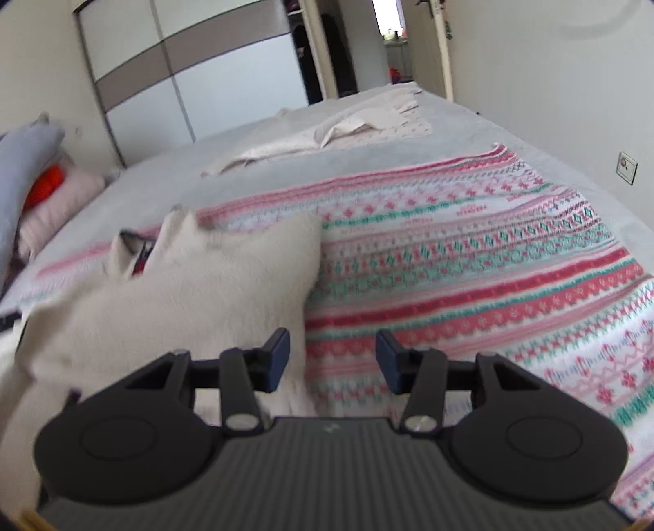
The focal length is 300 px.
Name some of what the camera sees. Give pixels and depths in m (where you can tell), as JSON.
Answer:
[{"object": "blanket", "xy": [491, 266], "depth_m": 0.255}, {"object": "fleece", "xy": [204, 278]}]

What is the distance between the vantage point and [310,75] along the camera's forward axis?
1.717 meters

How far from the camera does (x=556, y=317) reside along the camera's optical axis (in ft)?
0.624

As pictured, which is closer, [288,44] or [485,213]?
[485,213]

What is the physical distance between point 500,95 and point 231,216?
1.503 meters

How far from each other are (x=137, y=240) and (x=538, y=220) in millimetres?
588

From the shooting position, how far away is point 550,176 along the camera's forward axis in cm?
34.0

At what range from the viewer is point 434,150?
50.6 centimetres

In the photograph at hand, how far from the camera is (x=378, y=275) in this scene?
0.285m

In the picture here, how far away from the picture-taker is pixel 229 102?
1768mm

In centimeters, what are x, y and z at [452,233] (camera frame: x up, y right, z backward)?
(3.4, 13.0, -30.7)

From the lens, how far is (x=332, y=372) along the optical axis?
0.703 ft

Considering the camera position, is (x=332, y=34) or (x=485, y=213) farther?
(x=332, y=34)

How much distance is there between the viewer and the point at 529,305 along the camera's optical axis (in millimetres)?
209

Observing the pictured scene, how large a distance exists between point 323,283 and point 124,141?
8.191 ft

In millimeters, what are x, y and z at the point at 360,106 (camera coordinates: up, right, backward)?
(436, 81, -754)

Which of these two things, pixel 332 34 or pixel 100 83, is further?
pixel 332 34

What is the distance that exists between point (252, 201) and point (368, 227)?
0.234 metres
